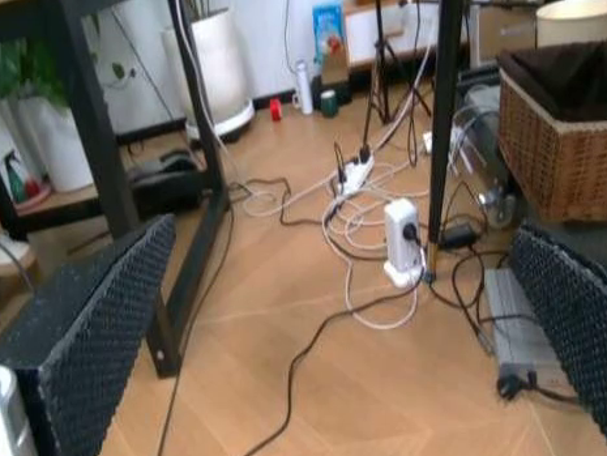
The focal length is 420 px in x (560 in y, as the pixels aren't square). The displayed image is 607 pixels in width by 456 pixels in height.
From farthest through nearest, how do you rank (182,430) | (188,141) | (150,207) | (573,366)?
(188,141) > (150,207) > (182,430) > (573,366)

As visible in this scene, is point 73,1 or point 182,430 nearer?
point 73,1

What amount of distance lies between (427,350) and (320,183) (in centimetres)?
84.6

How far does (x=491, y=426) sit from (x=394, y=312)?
337 mm

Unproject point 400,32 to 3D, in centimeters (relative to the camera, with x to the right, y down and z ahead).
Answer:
(50.8, -76.7, 219.1)

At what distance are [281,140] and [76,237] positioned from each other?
1.018 m

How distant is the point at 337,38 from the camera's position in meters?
2.325

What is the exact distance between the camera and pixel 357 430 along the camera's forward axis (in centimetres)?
87.1

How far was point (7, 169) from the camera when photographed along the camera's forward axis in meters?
2.250

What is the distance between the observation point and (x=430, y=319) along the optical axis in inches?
41.41

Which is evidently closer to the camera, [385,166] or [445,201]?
[445,201]

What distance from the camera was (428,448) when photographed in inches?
31.83

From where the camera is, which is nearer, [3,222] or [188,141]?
[3,222]

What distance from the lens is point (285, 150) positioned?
2093 millimetres

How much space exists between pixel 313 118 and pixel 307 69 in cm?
20.9

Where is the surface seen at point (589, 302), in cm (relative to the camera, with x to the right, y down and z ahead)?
(6.2, 1.2, 9.0)

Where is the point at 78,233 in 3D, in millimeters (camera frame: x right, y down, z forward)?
(-988, 16, 1874)

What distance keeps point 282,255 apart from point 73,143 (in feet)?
4.861

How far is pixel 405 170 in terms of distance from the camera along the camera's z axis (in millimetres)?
1666

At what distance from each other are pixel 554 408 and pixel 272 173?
1.360 m

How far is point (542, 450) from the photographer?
75.6 centimetres

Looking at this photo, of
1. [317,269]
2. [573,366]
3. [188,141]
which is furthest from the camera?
[188,141]

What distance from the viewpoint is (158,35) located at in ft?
8.362
